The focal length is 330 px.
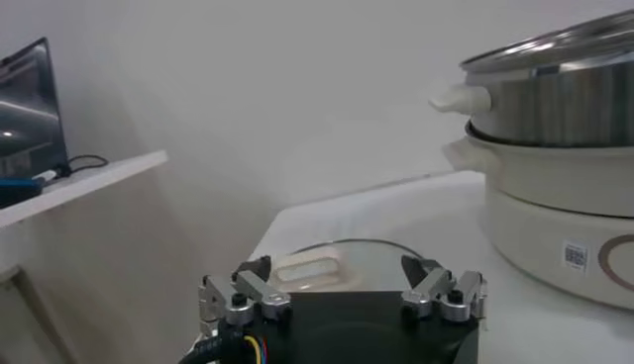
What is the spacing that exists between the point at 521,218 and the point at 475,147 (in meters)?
0.076

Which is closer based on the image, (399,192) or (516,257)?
(516,257)

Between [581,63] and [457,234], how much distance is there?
26.8cm

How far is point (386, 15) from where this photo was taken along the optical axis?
1.947 ft

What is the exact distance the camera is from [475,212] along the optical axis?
1.586ft

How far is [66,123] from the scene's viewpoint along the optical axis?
0.784 metres

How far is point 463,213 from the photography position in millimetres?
492

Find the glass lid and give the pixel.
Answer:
(342, 263)

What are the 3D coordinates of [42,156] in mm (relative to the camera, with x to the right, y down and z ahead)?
(-559, -62, 657)

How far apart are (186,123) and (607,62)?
2.338ft

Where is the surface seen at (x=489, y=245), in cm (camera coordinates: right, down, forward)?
(20.8, 7.0, 39.1)

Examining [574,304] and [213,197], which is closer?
[574,304]

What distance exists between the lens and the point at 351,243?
49.6cm

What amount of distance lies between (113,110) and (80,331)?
0.750 meters

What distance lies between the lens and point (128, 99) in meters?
0.737

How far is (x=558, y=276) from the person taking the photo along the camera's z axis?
27.2cm

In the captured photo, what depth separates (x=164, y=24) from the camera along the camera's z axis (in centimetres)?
66.8

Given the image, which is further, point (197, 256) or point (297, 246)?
point (197, 256)
